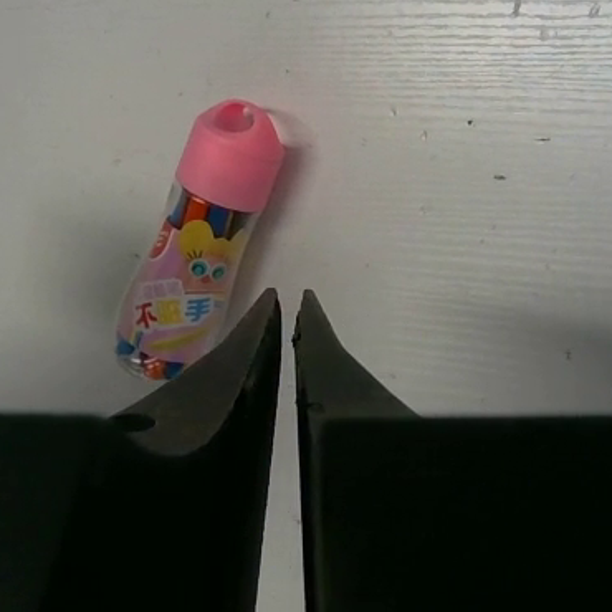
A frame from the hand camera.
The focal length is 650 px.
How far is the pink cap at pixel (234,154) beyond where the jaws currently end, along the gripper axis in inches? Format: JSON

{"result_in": 4.4}

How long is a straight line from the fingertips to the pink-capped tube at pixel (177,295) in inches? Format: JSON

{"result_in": 5.8}

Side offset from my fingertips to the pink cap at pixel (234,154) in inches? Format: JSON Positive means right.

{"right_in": -1.1}

